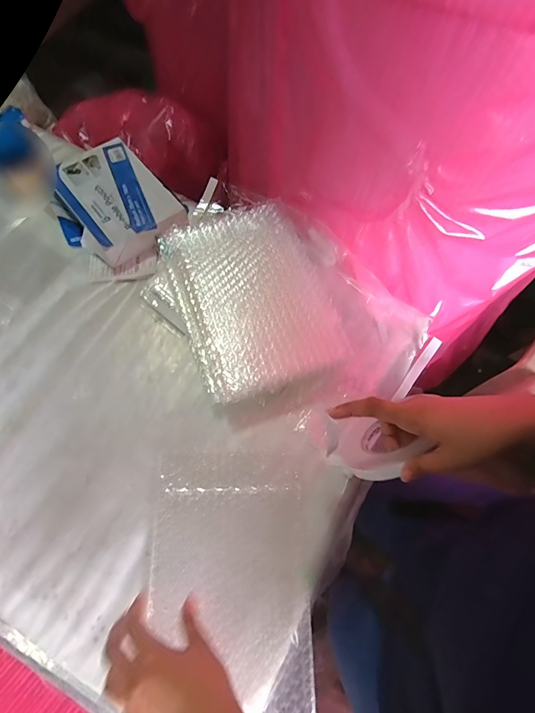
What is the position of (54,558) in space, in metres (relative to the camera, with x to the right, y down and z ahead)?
(-0.258, 0.246, 0.471)

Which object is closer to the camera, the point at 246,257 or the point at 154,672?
the point at 154,672

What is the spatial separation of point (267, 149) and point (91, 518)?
559 millimetres

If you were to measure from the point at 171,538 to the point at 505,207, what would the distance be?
0.589 meters

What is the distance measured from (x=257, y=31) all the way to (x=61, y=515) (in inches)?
25.21

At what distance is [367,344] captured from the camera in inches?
23.37

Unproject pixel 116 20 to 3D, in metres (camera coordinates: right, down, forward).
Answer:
(-0.633, -1.407, 1.627)

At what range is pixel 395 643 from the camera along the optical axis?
0.384 m

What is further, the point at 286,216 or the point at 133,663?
the point at 286,216

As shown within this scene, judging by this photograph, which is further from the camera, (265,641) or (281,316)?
(281,316)

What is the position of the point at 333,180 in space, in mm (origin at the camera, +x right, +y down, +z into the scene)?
(88, -235, 518)

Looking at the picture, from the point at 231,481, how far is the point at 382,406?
0.253 m

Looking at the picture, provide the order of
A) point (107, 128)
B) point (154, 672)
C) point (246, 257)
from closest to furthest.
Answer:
point (154, 672)
point (246, 257)
point (107, 128)

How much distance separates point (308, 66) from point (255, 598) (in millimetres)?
608

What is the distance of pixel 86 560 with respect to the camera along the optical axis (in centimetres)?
47.5

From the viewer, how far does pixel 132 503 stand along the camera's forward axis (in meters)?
0.499

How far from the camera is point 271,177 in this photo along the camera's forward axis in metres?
0.600

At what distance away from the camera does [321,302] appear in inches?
22.73

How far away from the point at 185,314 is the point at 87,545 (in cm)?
32.9

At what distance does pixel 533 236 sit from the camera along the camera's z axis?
57.3 cm

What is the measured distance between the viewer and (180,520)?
1.605ft

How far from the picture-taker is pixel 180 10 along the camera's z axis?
901mm

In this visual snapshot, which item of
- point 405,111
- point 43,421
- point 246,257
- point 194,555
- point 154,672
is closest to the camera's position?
point 154,672
